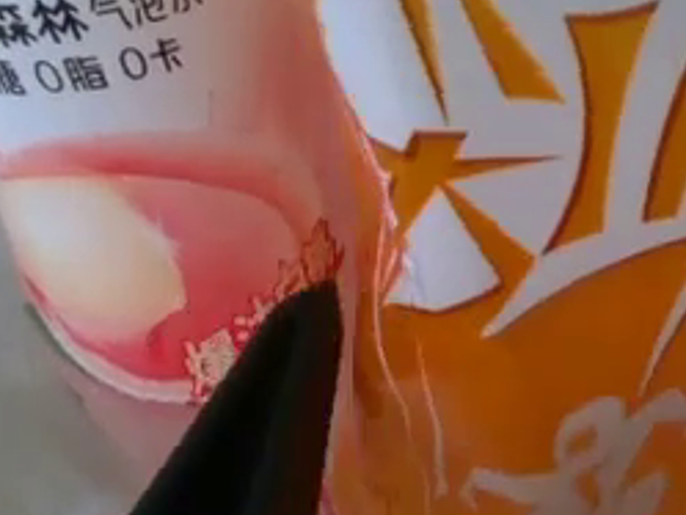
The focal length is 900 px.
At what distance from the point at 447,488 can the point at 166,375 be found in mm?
57

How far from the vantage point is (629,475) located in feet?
0.300

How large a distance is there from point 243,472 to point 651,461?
4.3cm

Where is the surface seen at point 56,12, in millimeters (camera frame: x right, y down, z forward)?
(-29, -25, 105)

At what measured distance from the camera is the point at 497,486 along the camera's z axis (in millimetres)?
95

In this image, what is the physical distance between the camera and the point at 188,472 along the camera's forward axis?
9.4 centimetres

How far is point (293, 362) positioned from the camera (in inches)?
4.42

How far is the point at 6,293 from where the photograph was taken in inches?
7.74

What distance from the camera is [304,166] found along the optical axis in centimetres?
14.0

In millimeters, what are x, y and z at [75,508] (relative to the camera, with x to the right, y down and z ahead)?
(-48, 46, 174)

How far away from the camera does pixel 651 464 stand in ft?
0.300

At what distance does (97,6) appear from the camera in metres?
0.106

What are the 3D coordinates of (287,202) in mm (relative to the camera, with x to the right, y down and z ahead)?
(-7, -8, 138)

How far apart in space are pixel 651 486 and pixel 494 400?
0.077ft

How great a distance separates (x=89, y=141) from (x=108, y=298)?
0.026 m

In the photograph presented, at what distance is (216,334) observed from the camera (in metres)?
0.140
